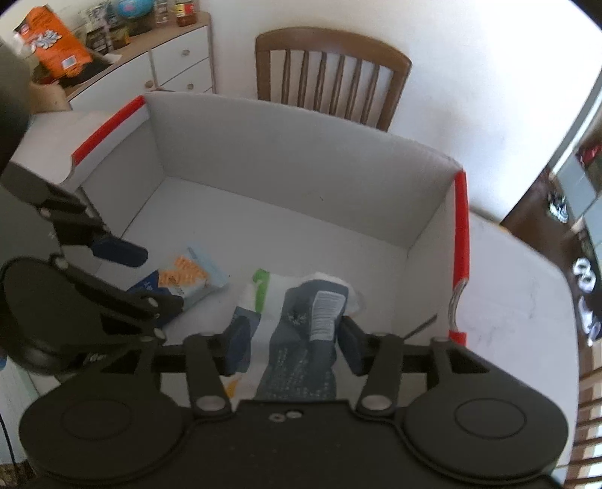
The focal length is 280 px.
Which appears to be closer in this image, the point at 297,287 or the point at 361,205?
the point at 297,287

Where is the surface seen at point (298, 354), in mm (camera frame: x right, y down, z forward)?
(2, 48, 132)

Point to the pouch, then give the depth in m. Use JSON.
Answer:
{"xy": [301, 324], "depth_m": 0.142}

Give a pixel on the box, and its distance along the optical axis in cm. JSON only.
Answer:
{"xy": [301, 169], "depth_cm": 22.1}

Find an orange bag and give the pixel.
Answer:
(56, 45)

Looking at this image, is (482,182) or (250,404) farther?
(482,182)

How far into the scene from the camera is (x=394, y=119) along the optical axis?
0.827m

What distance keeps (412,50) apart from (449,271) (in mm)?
815

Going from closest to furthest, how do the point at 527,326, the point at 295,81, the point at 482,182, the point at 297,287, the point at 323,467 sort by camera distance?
the point at 323,467 < the point at 297,287 < the point at 527,326 < the point at 295,81 < the point at 482,182

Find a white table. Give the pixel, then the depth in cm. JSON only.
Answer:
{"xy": [519, 301], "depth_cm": 23.4}

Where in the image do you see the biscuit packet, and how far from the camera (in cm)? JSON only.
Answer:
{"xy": [188, 275], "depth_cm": 20.9}

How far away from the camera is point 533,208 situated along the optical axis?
149.4 cm

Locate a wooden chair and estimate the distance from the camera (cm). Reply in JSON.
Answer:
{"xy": [332, 43], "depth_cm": 62.3}

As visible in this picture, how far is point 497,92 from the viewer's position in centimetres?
57.6

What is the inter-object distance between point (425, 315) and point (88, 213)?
265 mm

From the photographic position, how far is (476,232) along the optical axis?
277 mm

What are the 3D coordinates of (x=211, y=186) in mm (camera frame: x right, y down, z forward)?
(-87, -74, 276)

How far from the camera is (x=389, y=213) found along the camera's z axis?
0.224 m

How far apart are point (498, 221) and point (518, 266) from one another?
94.0cm

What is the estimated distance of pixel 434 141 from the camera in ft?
2.717

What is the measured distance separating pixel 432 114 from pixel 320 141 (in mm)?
803

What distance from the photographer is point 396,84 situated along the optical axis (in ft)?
2.176

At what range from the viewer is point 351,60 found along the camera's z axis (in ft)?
2.222
